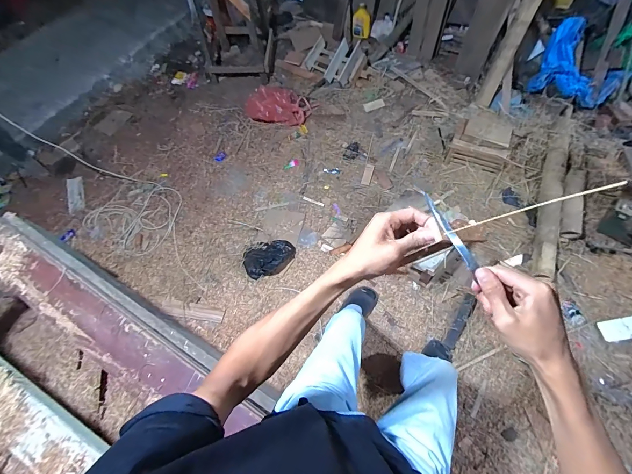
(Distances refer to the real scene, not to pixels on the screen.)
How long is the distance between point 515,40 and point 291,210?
1294 mm

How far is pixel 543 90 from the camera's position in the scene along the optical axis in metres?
1.53

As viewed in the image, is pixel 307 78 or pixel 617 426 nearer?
pixel 617 426

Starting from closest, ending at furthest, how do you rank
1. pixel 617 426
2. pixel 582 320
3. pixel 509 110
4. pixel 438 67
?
pixel 617 426, pixel 582 320, pixel 509 110, pixel 438 67

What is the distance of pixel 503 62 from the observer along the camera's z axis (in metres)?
1.49

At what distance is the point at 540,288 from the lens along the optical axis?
312 millimetres

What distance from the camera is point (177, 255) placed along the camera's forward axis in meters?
1.38

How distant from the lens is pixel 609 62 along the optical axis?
56.40 inches

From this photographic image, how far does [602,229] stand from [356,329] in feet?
3.98

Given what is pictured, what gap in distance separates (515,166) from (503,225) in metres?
0.30

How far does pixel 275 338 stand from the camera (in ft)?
1.32

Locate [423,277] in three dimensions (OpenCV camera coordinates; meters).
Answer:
(0.457, 0.172, 1.308)

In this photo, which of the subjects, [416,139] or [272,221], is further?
[416,139]

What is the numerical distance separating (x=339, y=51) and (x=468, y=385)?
181.5cm

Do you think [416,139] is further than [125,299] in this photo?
Yes

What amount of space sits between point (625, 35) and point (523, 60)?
14.98 inches

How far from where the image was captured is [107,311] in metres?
0.76

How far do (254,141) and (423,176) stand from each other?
0.91 metres

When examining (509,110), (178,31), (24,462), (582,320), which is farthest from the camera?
(178,31)

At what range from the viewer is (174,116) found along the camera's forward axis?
68.99 inches

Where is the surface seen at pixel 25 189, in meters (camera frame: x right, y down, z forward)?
(-1.409, -0.231, 1.497)

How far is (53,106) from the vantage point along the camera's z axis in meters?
1.62

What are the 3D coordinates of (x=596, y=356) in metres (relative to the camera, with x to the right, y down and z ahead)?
(1.052, 0.447, 1.158)
